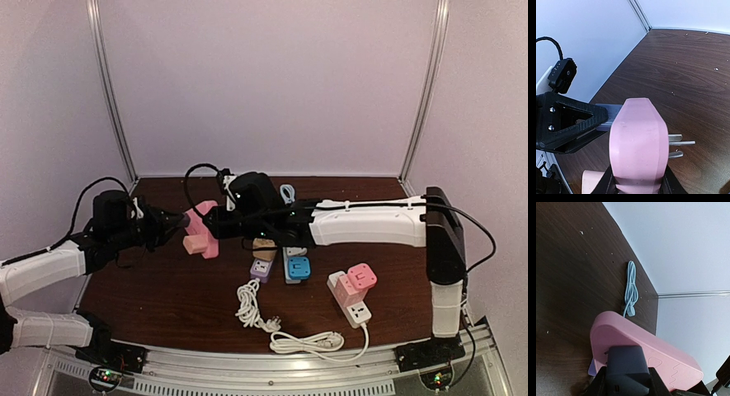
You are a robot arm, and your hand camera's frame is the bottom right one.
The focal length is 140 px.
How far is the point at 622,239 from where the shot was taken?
48.9cm

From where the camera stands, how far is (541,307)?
0.632ft

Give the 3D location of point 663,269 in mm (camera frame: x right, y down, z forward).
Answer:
(166, -163, 726)

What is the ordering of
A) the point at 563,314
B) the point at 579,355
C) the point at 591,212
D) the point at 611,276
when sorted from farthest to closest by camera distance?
the point at 611,276 > the point at 591,212 > the point at 579,355 > the point at 563,314

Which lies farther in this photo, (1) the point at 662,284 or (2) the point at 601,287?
(1) the point at 662,284

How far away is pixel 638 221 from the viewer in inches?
18.09

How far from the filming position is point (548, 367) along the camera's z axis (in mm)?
189

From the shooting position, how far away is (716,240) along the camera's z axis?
48.2 centimetres

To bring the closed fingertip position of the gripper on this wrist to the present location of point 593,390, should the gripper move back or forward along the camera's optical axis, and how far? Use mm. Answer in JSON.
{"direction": "back", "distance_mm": 31}

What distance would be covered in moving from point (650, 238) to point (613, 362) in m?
0.550

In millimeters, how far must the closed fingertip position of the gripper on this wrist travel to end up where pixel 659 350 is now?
34

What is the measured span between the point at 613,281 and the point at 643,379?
0.367 meters

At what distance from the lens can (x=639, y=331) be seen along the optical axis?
118 millimetres

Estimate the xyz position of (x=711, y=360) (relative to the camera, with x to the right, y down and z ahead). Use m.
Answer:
(0.501, 0.383, 0.698)

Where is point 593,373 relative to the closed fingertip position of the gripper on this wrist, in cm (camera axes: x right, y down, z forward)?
(-8.7, 12.0, 18.5)

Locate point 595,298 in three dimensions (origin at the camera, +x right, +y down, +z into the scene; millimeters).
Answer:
(-94, -3, 333)

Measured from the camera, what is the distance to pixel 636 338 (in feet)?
0.347

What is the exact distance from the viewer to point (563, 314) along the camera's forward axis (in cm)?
23.7

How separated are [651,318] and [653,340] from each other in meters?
0.684

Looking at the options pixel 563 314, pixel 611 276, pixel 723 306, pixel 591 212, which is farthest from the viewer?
pixel 723 306

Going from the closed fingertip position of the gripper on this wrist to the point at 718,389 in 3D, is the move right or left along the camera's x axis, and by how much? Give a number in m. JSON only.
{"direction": "right", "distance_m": 0.137}

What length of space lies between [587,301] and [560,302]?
0.262ft

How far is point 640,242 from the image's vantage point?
56.5 centimetres

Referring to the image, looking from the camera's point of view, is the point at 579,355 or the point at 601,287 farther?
the point at 601,287

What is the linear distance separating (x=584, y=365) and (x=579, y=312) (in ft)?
0.406

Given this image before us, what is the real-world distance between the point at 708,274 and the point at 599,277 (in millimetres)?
645

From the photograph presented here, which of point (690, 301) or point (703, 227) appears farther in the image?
point (690, 301)
